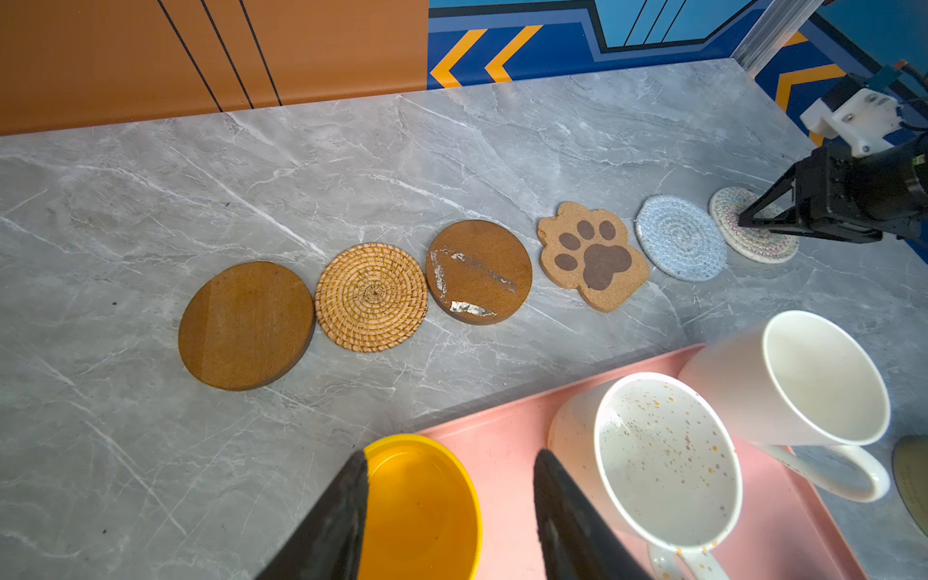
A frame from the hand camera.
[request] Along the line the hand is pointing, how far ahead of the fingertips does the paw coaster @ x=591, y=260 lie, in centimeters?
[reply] 26.2 centimeters.
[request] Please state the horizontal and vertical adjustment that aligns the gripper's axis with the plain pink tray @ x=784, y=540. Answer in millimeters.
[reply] 272 millimeters right / 204 millimeters down.
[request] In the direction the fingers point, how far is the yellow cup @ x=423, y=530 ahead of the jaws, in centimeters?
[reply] 7.5 centimeters.
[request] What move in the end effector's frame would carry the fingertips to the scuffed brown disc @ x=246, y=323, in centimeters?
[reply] 17.7 centimeters left / 6.8 centimeters down / 18.1 centimeters forward.
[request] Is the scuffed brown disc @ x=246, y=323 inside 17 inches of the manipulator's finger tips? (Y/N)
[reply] Y.
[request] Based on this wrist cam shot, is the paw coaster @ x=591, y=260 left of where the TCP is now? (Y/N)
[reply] N.
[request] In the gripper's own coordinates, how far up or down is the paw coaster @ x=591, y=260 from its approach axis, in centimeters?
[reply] 4.9 centimeters down.
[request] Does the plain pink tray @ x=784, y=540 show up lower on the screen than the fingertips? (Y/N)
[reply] Y.
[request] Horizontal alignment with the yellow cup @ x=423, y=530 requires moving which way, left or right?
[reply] Left.
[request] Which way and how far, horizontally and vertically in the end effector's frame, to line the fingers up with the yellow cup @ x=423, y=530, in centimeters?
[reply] 1.9 centimeters left / 16.8 centimeters down.
